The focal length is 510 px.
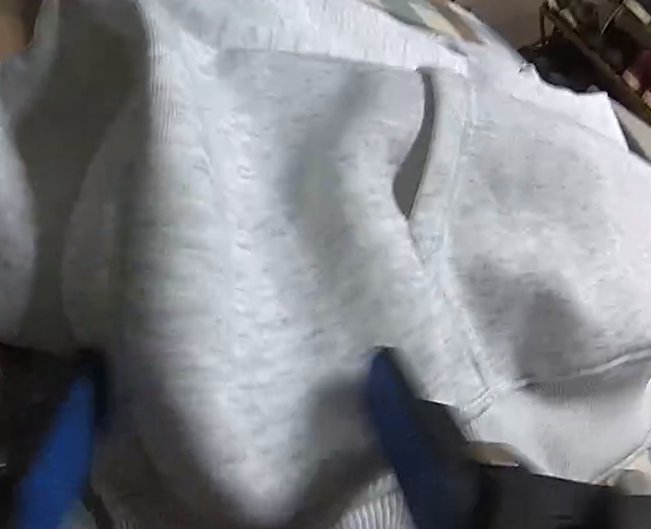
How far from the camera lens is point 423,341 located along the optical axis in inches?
5.10

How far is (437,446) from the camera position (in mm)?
91

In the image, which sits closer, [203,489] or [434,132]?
[203,489]

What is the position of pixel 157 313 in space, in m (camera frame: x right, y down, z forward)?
(-0.036, 0.011, 0.106)

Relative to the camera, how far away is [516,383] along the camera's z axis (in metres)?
0.16

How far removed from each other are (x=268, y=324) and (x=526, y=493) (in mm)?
72

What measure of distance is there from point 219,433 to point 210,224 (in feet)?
0.15

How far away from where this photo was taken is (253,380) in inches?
4.52

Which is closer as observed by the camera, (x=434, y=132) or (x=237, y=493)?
(x=237, y=493)

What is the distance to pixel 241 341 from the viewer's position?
11.6cm

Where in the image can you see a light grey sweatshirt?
(278,180)

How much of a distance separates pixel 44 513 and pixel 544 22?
2.16m

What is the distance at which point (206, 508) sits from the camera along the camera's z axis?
0.10 m

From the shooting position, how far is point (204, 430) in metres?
0.10

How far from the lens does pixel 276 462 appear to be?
111 mm

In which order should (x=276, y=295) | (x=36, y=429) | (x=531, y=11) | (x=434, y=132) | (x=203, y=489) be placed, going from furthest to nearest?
1. (x=531, y=11)
2. (x=434, y=132)
3. (x=276, y=295)
4. (x=203, y=489)
5. (x=36, y=429)

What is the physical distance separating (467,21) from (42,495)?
0.70 m

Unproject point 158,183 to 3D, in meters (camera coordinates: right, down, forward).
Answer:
(-0.038, -0.019, 0.111)
